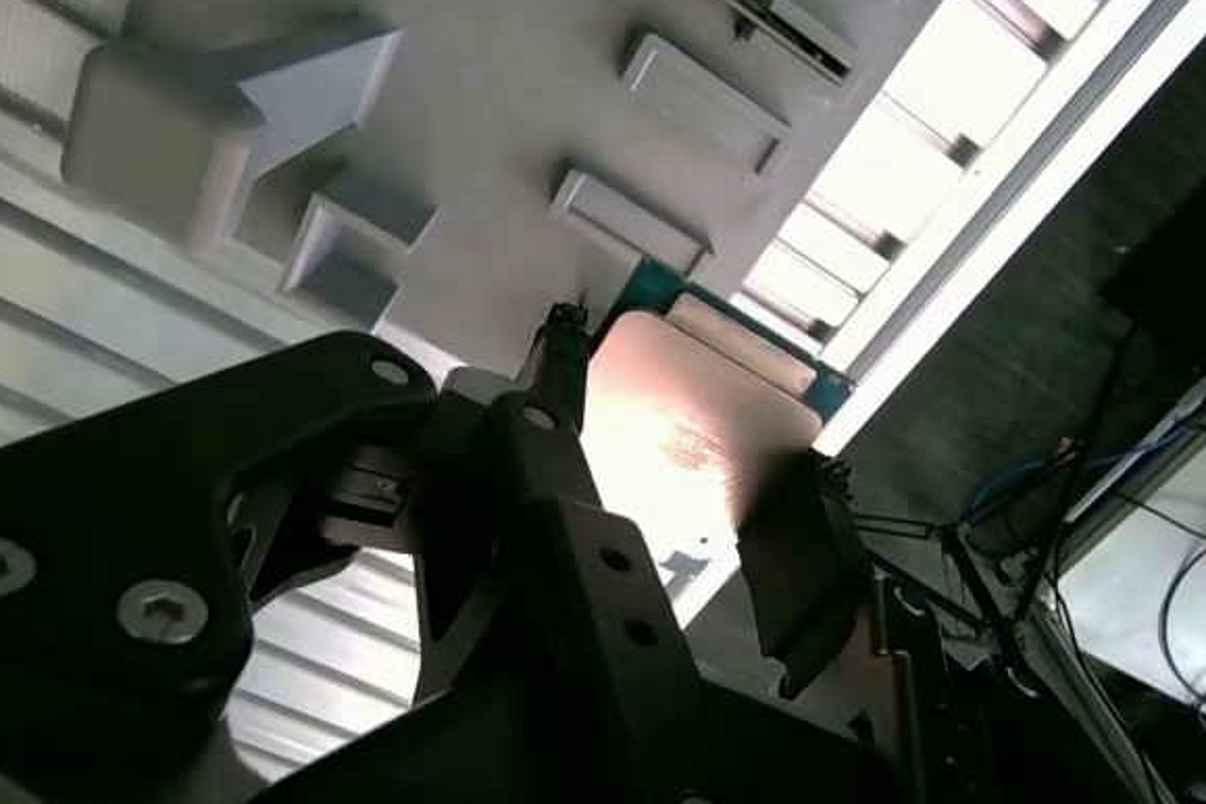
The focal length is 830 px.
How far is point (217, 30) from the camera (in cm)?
26.2
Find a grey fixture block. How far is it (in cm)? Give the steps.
Pixel: (663, 76)
Edges: (634, 55), (776, 153)
Size in the image = sqrt((776 - 634)**2 + (153 - 55)**2) = 173 px
True size ~ 5.6 cm
Distance from the camera = focal length * true size / size in the image = 830 * 5.6 / 173 = 26.9 cm
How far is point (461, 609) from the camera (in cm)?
9.9
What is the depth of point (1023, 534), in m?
1.370
